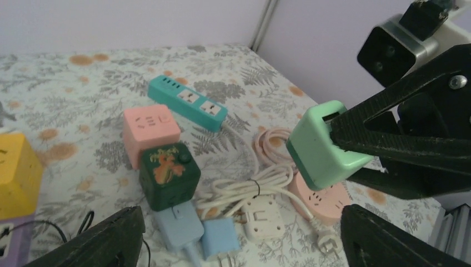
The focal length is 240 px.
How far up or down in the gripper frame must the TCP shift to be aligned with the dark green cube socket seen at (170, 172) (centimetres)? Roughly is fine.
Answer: Down: 8 centimetres.
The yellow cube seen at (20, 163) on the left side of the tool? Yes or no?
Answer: Yes.
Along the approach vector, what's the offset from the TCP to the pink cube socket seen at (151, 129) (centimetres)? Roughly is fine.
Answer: ~20 centimetres.
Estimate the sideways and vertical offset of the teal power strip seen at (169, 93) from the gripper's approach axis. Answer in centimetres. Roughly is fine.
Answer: Left: 13 centimetres, then down: 5 centimetres.
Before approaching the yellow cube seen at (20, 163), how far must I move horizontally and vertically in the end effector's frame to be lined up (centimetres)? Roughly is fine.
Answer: Left: 20 centimetres, then down: 5 centimetres.
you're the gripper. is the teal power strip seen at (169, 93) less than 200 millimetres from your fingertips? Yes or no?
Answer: No.
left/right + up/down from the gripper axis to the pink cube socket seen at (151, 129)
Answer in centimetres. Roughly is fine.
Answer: Left: 11 centimetres, then down: 5 centimetres.
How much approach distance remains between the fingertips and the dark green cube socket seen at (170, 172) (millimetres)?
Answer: ~151 millimetres.
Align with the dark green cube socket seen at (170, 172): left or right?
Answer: Left.
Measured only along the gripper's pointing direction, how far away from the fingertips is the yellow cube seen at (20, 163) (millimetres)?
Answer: ~113 millimetres.
